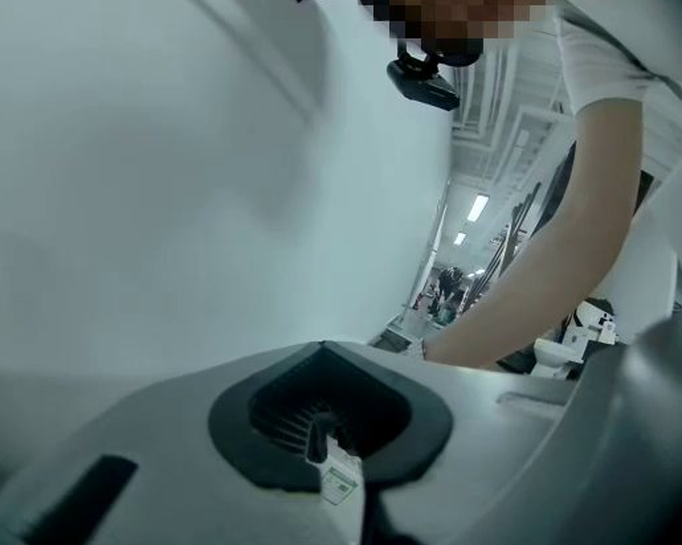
| point (188,291) distance from lens | 17.7 centimetres. |
| depth of point (156,311) | 15.2 centimetres. |
| distance point (188,291) to point (160,130) | 15.8 centimetres. |
| spatial distance point (156,311) to point (486,169) | 378.2 centimetres. |
| depth at point (207,315) | 21.0 centimetres. |
